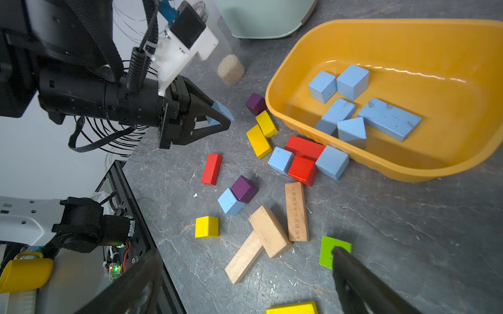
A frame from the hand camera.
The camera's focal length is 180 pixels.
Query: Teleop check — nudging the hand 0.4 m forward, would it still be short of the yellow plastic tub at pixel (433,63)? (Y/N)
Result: N.
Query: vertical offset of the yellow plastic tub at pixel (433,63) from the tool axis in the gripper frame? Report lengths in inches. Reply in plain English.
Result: The up/down offset of the yellow plastic tub at pixel (433,63) from the tool axis, in the gripper's own frame, is 3.4 in up.
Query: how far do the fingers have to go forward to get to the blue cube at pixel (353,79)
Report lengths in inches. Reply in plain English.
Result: Along the gripper's pointing direction, the blue cube at pixel (353,79) lies ahead of the fingertips by 8.2 in.
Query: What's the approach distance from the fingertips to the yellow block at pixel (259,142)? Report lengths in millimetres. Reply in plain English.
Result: Along the tool axis, the yellow block at pixel (259,142) sits beyond the tool tip by 237 mm.
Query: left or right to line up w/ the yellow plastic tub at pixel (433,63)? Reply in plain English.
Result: Measured against the claw, the yellow plastic tub at pixel (433,63) lies right.
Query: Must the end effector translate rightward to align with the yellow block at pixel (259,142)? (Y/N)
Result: Y.
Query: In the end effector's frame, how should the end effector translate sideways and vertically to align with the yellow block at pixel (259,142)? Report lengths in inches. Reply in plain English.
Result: To line the gripper up with the yellow block at pixel (259,142) in its own frame, it should move 0.9 in right and 1.4 in down.
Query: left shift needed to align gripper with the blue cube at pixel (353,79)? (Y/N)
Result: N.
